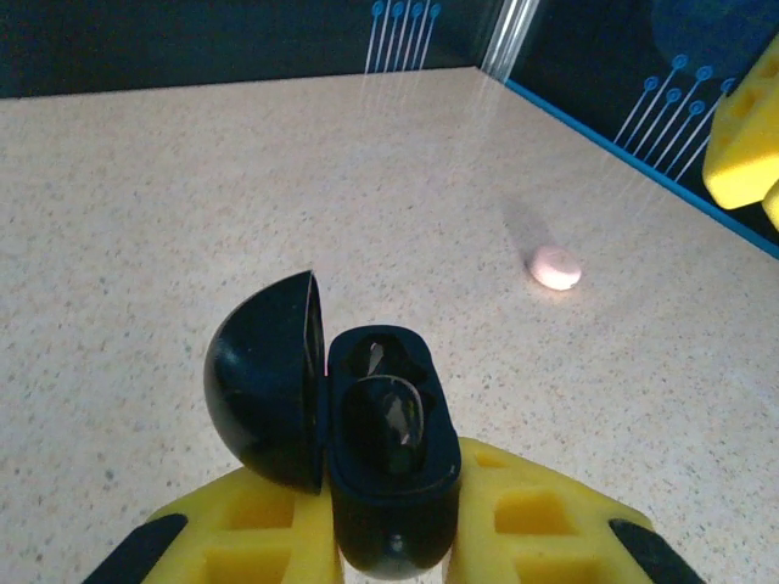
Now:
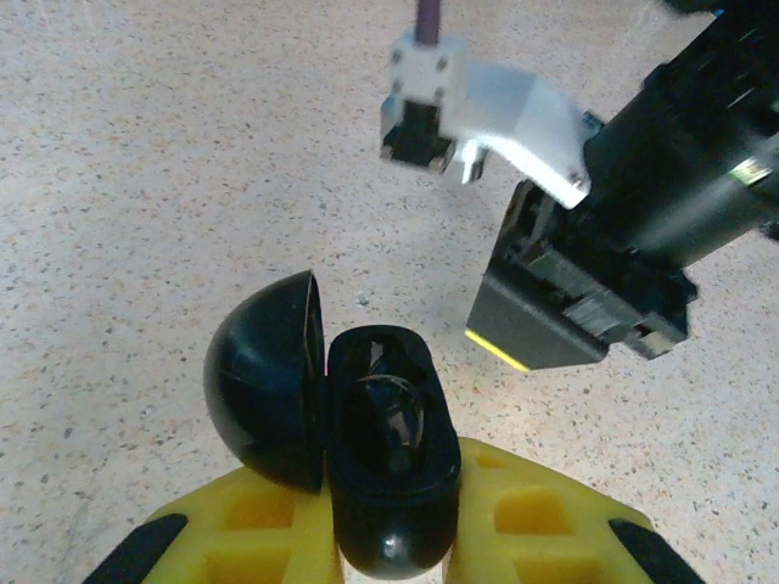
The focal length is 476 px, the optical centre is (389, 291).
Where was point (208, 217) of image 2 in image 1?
[63, 387]
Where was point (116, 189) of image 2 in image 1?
out of view
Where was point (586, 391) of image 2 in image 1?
hidden
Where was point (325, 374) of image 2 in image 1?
on the gripper
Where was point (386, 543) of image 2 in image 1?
moved
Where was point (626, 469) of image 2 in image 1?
hidden
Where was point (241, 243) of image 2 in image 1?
[102, 408]
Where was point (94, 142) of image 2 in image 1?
out of view
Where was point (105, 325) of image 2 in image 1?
out of view
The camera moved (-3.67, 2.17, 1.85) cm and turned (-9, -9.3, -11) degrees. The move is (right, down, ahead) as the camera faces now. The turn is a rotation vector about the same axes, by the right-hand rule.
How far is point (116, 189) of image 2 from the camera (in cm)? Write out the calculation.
Match in image 1: out of view, so can't triangulate
Depth by eye ≈ 27.2 cm
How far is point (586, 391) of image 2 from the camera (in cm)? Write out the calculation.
Match in image 1: hidden, so can't triangulate
Depth by eye ≈ 27.0 cm
